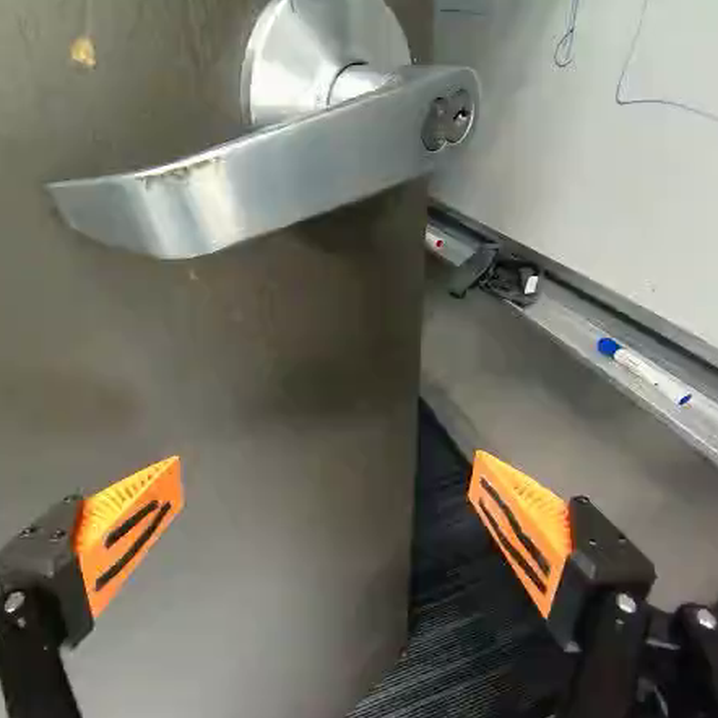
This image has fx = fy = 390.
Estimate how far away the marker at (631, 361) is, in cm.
45.1
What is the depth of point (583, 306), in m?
0.590
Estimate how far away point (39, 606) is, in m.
0.103
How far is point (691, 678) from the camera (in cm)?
9.6
